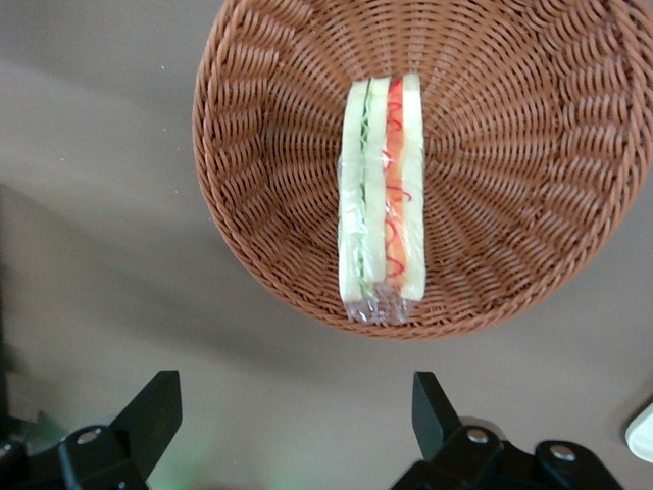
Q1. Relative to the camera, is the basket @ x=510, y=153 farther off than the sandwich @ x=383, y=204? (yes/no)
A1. yes

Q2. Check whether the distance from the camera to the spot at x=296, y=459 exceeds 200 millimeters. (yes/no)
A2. yes

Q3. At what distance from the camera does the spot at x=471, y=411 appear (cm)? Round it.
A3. 42 centimeters

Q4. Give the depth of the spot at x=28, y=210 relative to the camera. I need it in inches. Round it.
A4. 15 inches

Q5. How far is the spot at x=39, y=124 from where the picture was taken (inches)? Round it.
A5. 13 inches

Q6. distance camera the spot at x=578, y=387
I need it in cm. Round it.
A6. 39 centimeters

